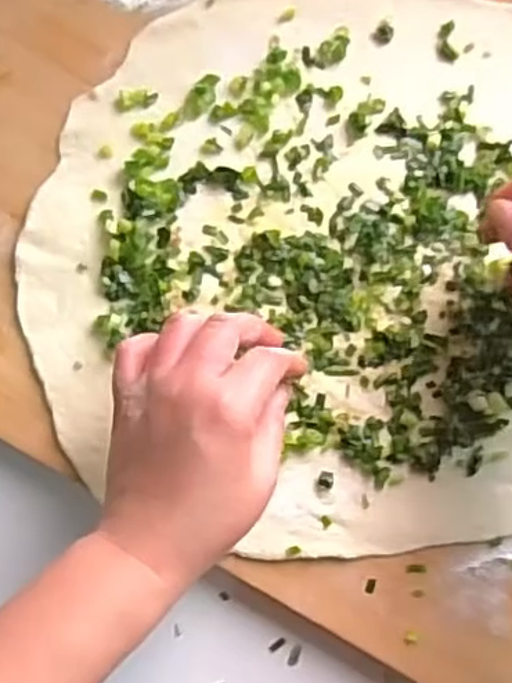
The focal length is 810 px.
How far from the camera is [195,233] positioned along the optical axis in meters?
0.467

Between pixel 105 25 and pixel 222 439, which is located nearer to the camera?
pixel 222 439

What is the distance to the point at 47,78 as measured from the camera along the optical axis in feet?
1.580

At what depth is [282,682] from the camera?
0.445m

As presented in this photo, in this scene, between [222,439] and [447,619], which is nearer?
[222,439]

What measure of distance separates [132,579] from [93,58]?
1.022 ft

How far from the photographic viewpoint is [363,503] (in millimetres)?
448

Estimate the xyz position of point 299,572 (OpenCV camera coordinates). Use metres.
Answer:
(0.024, 0.128, 0.435)

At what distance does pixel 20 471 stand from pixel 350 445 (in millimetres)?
185

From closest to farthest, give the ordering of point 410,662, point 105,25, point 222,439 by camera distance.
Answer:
1. point 222,439
2. point 410,662
3. point 105,25

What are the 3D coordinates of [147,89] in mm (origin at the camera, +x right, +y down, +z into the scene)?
(-64, -143, 481)

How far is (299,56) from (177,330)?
205mm

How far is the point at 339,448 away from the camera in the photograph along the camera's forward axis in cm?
45.2

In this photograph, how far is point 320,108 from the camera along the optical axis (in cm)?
49.3

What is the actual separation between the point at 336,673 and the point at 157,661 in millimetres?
104

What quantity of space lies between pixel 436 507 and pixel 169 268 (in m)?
0.201

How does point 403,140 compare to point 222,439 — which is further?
point 403,140

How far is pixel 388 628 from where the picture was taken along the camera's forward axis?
43.8 cm

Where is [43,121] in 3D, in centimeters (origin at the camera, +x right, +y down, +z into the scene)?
(-12.3, -12.5, 47.5)

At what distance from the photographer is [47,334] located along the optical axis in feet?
1.464

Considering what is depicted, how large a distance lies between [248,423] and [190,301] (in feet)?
0.418

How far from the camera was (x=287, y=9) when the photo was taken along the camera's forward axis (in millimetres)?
500

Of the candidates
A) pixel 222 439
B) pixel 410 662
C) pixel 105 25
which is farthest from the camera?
pixel 105 25
